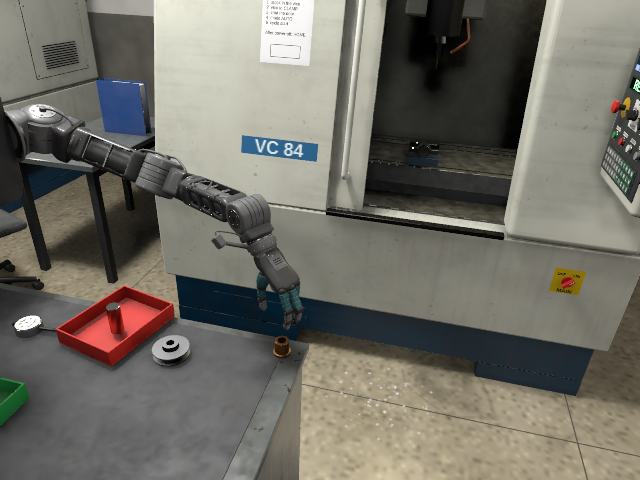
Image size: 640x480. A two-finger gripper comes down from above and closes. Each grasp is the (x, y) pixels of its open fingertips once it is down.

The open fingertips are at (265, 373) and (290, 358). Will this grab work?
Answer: No

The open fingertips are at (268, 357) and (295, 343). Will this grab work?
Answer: Yes

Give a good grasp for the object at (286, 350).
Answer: [[270, 350], [294, 350]]

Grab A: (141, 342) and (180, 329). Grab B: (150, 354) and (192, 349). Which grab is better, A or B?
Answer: B

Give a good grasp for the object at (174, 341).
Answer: [[150, 355], [192, 347]]

